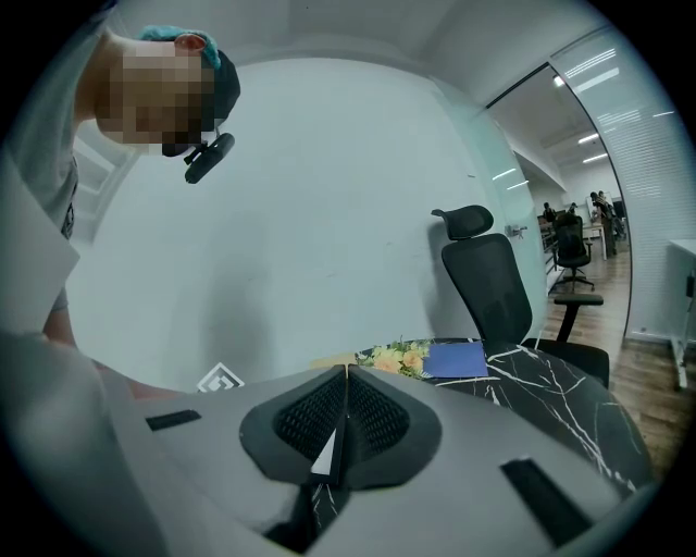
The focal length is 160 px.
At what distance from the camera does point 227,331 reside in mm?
514

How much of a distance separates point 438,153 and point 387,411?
1.191 metres

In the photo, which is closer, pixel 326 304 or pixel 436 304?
pixel 326 304

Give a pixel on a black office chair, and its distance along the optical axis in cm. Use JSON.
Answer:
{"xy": [495, 284], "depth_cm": 53.9}

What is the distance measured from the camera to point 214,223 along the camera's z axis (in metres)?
0.499

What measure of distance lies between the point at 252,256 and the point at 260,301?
0.167 metres

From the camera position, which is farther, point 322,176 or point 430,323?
point 430,323

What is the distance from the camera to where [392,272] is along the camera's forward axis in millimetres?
669

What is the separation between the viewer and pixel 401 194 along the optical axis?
686 mm

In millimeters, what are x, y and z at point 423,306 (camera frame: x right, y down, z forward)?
(334, 105, 706)

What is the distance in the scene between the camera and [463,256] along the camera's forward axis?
54.6 centimetres

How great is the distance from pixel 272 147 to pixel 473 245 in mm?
943

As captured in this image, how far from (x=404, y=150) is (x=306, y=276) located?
0.804 metres

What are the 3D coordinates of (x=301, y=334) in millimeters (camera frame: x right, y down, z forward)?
(-177, 191, 581)

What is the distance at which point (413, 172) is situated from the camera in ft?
2.316

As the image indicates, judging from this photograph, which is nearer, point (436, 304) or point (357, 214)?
point (357, 214)

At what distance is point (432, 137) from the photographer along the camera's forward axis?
2.468 feet

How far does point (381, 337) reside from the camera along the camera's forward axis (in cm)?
65.4
